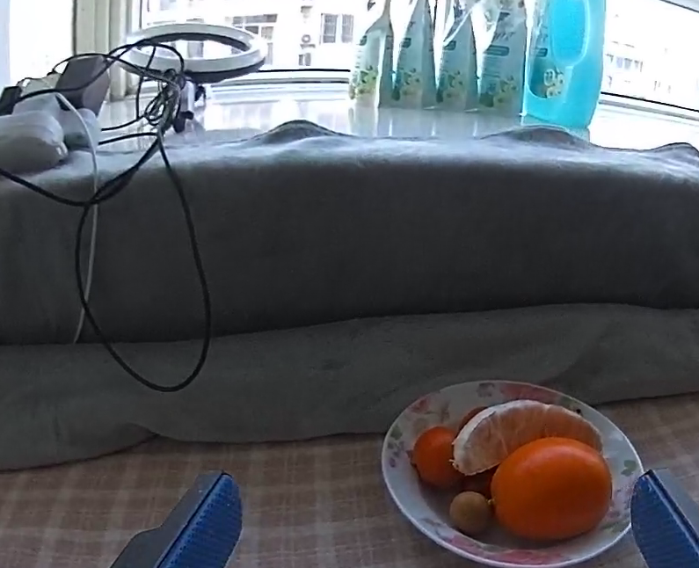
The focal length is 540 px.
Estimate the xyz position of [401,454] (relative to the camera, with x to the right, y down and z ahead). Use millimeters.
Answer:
(33, 114, 351)

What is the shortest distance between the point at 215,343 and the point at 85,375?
0.355ft

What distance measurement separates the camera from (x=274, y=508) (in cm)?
34.3

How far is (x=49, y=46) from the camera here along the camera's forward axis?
822 millimetres

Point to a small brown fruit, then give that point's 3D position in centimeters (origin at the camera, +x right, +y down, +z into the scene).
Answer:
(472, 507), at (7.2, 13.5, 30.1)

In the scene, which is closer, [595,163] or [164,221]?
[164,221]

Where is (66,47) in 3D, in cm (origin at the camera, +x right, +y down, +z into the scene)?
(-57.4, -46.9, 89.5)

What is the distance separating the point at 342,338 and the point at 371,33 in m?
0.496

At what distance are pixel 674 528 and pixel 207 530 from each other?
90 mm

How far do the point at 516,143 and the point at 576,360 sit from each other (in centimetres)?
19.6

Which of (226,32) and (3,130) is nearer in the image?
(3,130)

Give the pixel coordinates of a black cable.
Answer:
(195, 276)

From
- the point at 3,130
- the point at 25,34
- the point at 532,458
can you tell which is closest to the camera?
the point at 532,458

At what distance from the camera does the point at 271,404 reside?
1.278ft

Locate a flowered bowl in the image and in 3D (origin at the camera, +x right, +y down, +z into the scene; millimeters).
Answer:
[404, 498], at (31, 130, 310)

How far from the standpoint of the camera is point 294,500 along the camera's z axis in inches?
13.73

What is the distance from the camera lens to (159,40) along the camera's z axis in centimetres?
86.5

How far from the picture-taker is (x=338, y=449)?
15.54 inches

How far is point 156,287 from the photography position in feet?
1.301

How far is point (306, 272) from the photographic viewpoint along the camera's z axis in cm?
40.8

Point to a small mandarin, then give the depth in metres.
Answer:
(434, 455), 0.332 metres
